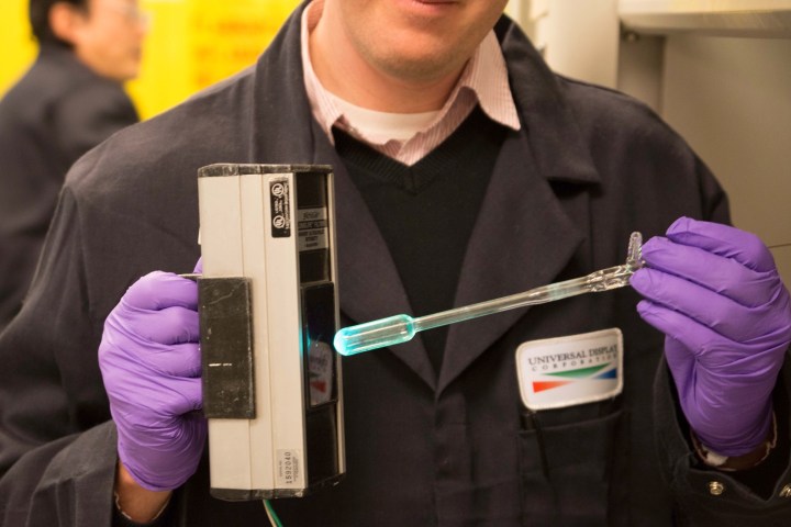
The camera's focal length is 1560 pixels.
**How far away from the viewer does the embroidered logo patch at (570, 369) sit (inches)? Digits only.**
46.0

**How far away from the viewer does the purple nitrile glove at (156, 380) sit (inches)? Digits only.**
41.0

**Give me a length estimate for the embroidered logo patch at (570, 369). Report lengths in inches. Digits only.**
3.1

